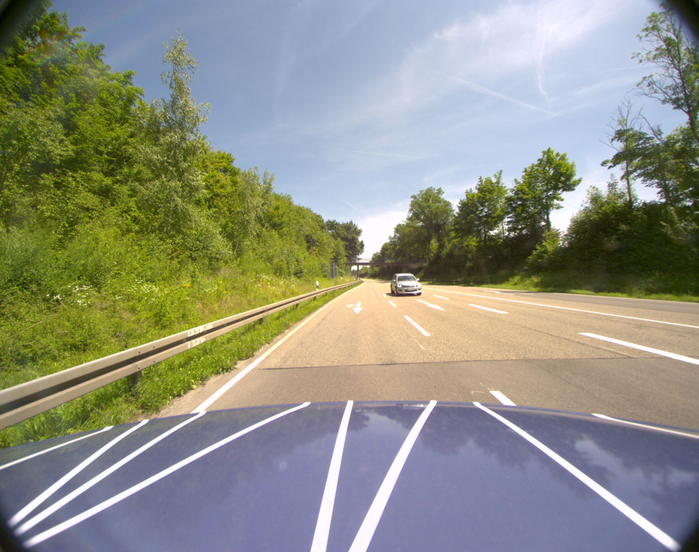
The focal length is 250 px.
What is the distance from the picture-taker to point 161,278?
9.26 meters

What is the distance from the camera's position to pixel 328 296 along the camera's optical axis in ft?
60.6

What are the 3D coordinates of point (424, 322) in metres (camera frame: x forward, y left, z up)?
(8.53, -2.55, -1.50)

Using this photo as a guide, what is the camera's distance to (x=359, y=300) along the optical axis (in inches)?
667

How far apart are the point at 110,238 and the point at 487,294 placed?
820 inches

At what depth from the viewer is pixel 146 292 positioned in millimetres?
7722

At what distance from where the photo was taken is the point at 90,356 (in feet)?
16.3

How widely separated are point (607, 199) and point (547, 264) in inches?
271

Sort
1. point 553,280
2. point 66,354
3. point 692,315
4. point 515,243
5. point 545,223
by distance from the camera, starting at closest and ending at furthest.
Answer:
point 66,354 → point 692,315 → point 553,280 → point 545,223 → point 515,243

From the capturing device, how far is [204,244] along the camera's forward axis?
14.2 m

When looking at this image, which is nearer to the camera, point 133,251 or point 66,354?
point 66,354

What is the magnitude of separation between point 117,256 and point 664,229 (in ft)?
95.1

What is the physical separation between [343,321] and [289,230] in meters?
37.7

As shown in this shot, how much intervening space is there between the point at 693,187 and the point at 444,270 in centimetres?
3610

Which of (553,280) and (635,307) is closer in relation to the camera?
(635,307)

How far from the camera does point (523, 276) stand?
27262 mm

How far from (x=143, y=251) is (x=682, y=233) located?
28933 millimetres

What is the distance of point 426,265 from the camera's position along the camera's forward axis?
59548mm

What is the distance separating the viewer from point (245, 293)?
1415 centimetres

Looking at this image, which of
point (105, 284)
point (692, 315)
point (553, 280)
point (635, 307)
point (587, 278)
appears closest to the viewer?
point (105, 284)

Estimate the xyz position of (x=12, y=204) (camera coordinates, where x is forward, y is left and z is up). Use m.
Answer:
(7.12, 9.82, 2.15)

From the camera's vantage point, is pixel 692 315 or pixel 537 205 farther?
pixel 537 205

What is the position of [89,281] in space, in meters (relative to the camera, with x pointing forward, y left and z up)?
(7.35, 7.83, -0.08)
